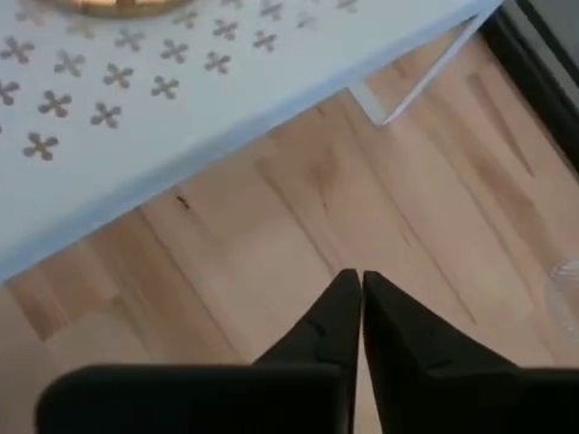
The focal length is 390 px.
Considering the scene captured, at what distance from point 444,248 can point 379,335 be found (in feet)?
0.752

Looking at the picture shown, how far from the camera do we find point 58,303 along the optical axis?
226 millimetres

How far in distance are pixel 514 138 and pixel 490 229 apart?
9.1 centimetres

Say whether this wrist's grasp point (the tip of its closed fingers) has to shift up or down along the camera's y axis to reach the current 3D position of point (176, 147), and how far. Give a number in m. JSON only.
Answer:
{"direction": "up", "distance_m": 0.037}

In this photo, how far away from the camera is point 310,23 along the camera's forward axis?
122 mm

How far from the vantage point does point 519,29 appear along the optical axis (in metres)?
0.329

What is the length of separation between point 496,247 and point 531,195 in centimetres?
6.2

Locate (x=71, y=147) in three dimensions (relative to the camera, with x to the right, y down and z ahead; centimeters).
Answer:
(-5.3, -1.7, 10.0)

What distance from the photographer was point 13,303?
0.730 ft

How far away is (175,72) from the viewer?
11.0cm

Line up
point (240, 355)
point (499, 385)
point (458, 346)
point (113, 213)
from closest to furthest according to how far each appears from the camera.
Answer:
point (499, 385)
point (458, 346)
point (113, 213)
point (240, 355)

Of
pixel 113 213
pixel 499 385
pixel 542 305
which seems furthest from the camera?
pixel 542 305

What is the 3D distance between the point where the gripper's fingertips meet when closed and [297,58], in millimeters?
70

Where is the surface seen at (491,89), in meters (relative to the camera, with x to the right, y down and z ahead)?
(0.179, -0.112, 0.328)

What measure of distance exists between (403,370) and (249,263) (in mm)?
194

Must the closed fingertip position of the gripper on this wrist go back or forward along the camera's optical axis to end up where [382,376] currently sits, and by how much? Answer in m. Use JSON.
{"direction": "back", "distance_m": 0.034}

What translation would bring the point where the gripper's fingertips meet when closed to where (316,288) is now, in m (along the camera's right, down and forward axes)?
(-0.002, 0.028, 0.148)

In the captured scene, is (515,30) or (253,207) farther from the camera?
(515,30)

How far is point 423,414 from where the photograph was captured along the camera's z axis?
54mm

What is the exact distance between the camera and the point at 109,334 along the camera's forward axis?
0.227 metres

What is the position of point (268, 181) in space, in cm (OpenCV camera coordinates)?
(-1.4, -2.4, 26.7)

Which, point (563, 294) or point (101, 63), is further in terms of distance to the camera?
point (563, 294)

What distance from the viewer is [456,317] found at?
27.1cm

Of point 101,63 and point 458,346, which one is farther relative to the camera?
point 101,63

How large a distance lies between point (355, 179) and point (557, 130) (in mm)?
203

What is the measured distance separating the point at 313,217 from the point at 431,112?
137 millimetres

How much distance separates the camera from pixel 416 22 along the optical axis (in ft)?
0.428
